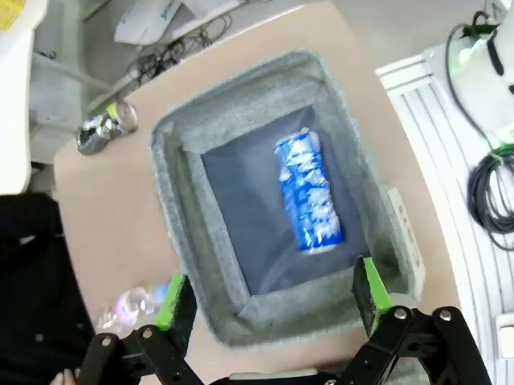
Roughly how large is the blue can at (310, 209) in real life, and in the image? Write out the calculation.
Real size ≈ 13.1 cm
Edges: (291, 136), (322, 251)
Apparent size = √((322 - 291)² + (251 - 136)²) = 119 px
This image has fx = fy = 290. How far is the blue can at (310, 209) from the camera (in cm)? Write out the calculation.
Distance = focal length × real size / apparent size = 290 × 13.1 / 119 = 31.9 cm
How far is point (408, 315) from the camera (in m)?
0.088
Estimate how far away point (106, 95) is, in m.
1.606
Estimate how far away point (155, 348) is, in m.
0.086
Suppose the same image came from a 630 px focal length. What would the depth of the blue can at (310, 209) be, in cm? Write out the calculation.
Distance = focal length × real size / apparent size = 630 × 13.1 / 119 = 69.4 cm
